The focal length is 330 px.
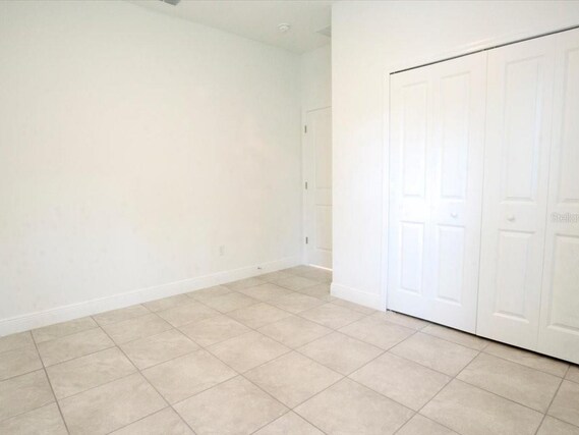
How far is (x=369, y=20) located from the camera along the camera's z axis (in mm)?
3160

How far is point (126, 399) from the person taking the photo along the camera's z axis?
197 centimetres

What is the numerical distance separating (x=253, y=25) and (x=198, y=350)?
3.51m

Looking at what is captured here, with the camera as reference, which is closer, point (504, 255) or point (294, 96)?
point (504, 255)

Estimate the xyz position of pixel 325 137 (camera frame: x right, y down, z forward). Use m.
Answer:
(0.49, -1.13, 4.71)

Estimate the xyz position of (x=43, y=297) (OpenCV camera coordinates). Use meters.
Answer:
(-2.24, 0.73, 2.95)

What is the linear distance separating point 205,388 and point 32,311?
1.95 m

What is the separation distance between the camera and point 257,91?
14.4 ft

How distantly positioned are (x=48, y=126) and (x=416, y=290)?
11.9 feet

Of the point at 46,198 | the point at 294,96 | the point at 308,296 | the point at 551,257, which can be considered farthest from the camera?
the point at 294,96

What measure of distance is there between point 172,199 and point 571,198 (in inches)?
137

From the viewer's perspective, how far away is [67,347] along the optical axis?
8.46 ft

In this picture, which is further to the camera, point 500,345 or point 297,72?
point 297,72

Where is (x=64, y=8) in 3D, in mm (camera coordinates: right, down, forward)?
(-2004, -1858, 2900)

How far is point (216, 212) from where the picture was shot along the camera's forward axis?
4.11m

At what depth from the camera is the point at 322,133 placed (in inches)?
187

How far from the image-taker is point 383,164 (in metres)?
3.19

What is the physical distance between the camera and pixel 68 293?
3085 mm

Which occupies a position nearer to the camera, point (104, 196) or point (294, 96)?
point (104, 196)

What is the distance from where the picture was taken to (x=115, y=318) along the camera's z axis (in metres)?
3.15

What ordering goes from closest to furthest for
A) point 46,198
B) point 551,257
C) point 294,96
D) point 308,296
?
point 551,257, point 46,198, point 308,296, point 294,96

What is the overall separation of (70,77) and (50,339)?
2310 millimetres

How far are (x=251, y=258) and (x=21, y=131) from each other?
9.18 ft
